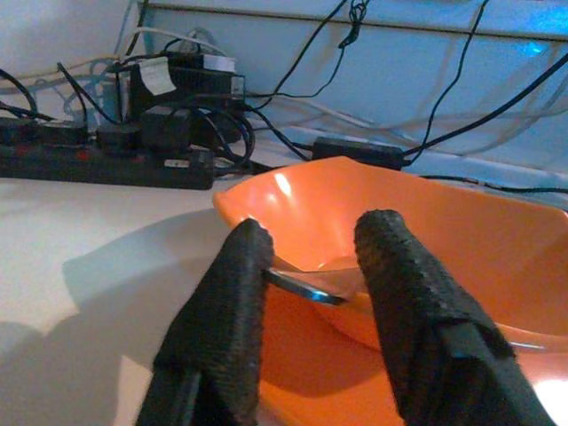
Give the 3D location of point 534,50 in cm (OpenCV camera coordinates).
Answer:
(31.6, -20.7, 45.2)

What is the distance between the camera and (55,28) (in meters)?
0.492

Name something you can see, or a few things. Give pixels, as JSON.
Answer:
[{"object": "fork handle", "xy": [302, 287]}]

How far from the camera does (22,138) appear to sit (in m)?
0.355

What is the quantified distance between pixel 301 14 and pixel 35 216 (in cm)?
44.7

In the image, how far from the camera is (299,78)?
22.58 inches

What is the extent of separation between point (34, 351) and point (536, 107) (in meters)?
0.586

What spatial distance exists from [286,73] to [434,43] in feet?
0.732

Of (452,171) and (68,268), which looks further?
(452,171)

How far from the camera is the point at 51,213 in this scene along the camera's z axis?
289mm

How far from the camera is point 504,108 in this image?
41.7cm

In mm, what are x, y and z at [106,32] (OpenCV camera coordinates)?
(-286, -286, 564)

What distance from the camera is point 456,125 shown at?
1.654 feet

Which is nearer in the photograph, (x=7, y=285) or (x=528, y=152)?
(x=7, y=285)

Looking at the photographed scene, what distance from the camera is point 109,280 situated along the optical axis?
21.7 centimetres

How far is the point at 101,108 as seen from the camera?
22.59 inches

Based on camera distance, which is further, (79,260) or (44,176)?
(44,176)

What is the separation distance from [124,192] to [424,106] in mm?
416
